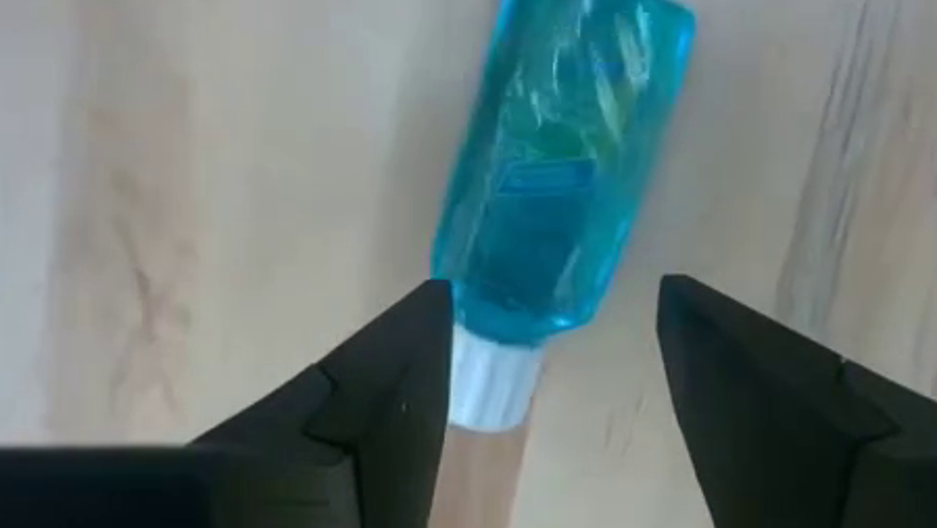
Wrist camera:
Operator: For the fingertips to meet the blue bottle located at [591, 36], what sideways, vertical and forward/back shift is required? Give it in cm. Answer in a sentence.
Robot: Reaching the blue bottle means the fingers travel 1 centimetre right, 4 centimetres up and 3 centimetres forward.
